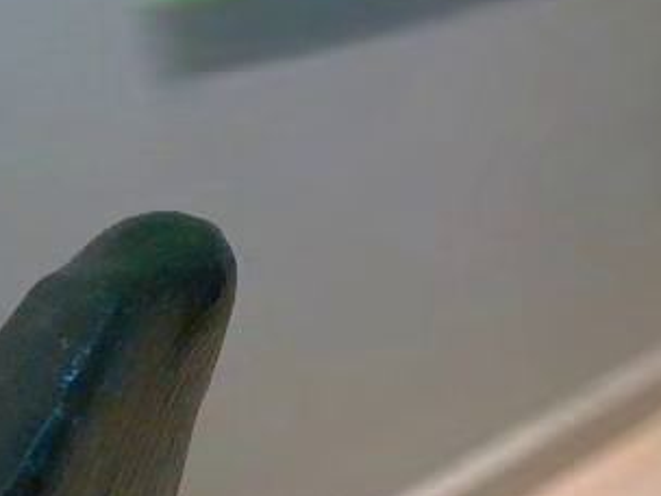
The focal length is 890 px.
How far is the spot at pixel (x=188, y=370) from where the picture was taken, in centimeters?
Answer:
9.1 centimeters.
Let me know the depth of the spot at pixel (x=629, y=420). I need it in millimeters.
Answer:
915 millimeters.
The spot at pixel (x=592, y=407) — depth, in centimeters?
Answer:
92.3 centimeters.
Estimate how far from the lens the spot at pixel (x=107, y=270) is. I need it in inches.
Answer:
3.2 inches.
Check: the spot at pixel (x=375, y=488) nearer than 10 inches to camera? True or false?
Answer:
False.
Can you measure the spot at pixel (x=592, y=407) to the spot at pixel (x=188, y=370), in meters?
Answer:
0.895 meters.
